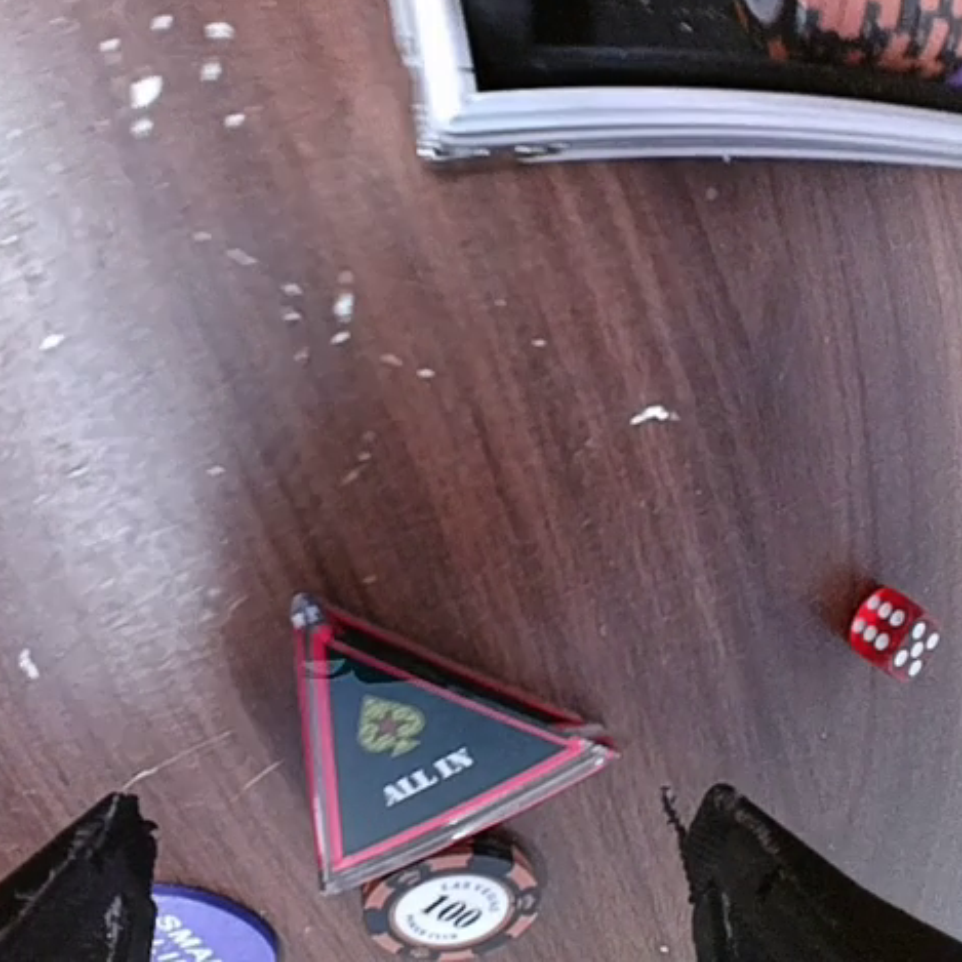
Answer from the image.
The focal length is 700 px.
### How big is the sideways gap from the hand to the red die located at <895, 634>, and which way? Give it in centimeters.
Probably 10.0 centimeters to the right.

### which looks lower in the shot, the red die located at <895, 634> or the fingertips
The fingertips are lower in the shot.

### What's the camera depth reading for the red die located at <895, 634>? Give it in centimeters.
11.9 centimeters or so.

